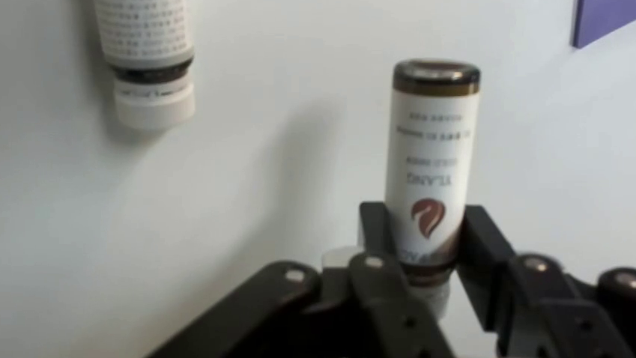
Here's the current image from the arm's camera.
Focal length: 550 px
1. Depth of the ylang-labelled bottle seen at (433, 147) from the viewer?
Approximately 14.4 centimeters.
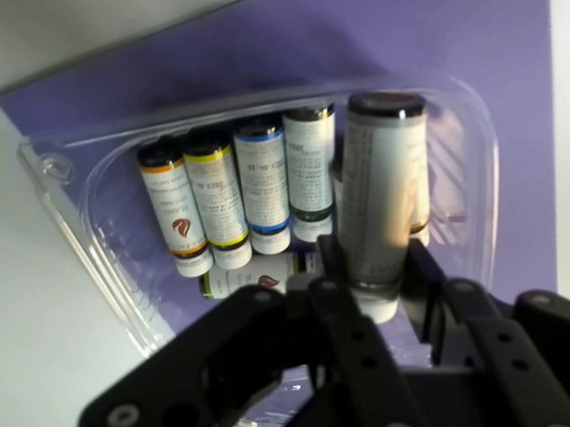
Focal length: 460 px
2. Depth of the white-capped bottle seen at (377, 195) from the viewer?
Approximately 14.8 centimeters.
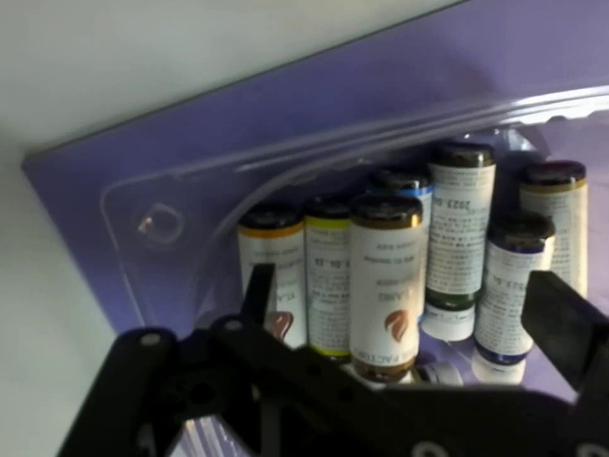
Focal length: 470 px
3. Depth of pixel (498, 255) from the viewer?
Approximately 17.5 centimeters.
